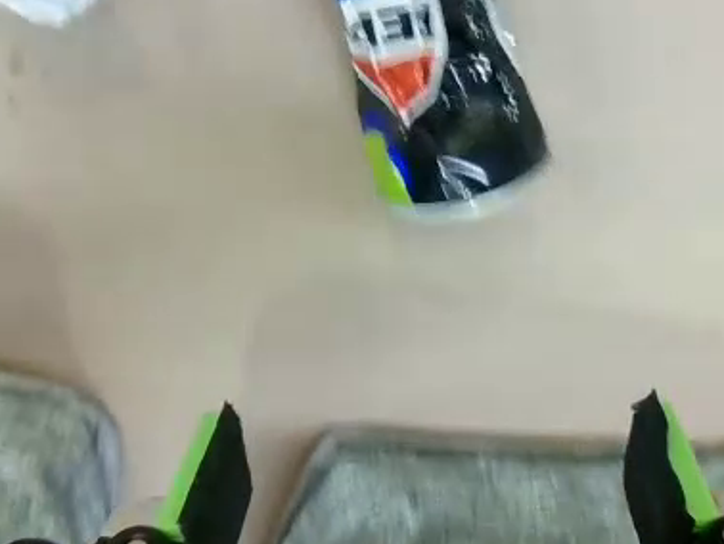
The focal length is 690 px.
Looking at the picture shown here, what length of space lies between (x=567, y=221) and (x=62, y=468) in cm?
19.5

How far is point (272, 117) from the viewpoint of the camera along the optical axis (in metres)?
0.212

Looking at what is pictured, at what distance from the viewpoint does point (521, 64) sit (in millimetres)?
214

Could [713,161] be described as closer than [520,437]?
Yes

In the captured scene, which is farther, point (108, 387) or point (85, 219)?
point (108, 387)

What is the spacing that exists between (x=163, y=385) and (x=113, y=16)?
13.3cm

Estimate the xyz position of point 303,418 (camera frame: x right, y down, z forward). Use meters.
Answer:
(-0.023, 0.057, 0.265)

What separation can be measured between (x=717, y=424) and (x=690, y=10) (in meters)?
0.200

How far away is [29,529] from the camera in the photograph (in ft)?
0.602

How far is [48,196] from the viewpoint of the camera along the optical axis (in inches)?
8.36

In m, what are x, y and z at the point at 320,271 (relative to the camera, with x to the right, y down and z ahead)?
(-0.014, 0.000, 0.238)

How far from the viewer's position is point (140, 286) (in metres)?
0.231

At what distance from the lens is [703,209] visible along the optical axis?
24.8 cm

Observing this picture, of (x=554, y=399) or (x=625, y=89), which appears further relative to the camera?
(x=554, y=399)

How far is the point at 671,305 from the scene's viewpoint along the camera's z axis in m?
0.266

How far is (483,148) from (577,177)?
7.6 cm

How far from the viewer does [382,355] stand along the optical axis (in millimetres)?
256
